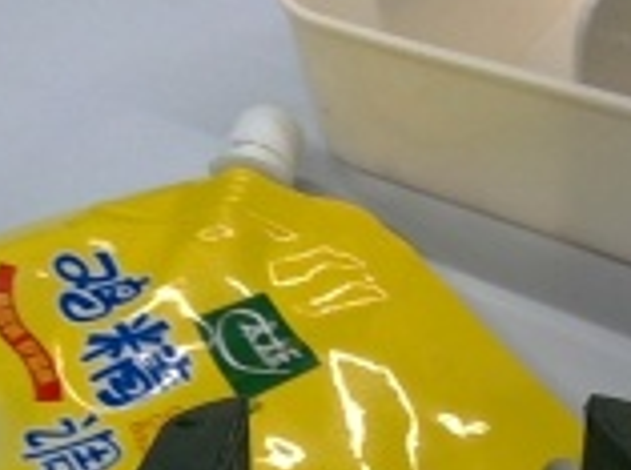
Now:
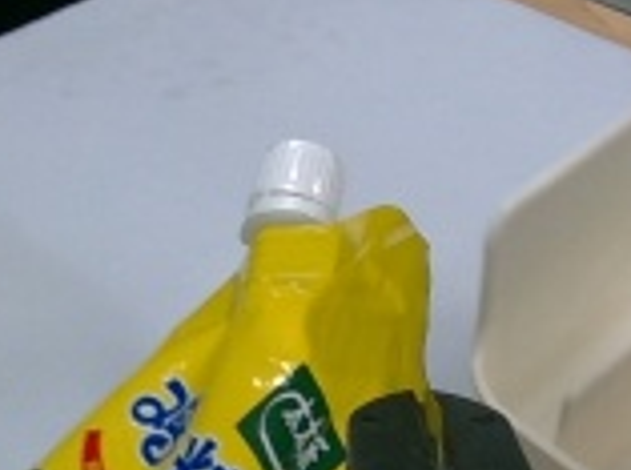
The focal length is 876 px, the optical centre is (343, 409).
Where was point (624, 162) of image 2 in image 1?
out of view
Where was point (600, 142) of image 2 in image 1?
out of view
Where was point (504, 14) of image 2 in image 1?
out of view
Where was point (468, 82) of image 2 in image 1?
out of view
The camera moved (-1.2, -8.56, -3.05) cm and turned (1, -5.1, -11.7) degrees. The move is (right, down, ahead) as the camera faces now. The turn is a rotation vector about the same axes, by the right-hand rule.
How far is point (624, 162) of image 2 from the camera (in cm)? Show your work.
Match in image 1: out of view, so can't triangulate
Depth ≈ 24.9 cm
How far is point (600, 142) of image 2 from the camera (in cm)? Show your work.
Match in image 1: out of view, so can't triangulate
Depth ≈ 23.4 cm
